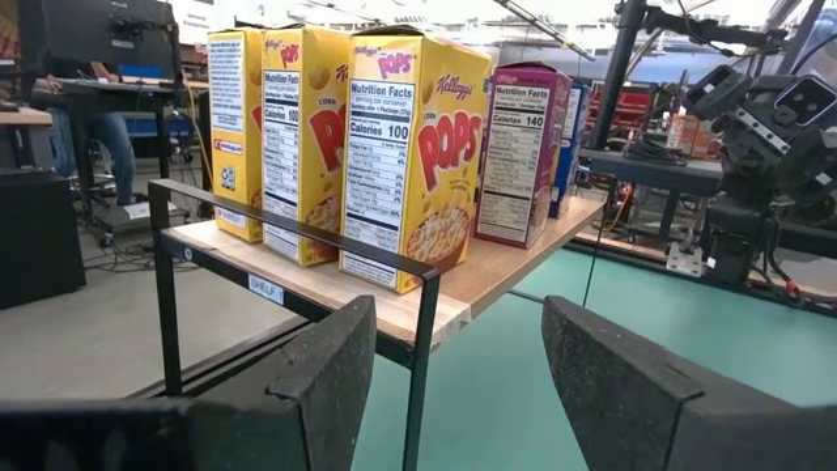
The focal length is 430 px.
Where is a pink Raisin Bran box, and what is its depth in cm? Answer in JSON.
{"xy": [530, 97], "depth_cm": 27.7}
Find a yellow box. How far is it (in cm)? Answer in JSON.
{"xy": [233, 47], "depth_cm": 23.8}
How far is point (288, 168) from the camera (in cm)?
22.1
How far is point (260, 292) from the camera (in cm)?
22.6
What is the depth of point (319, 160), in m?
0.22
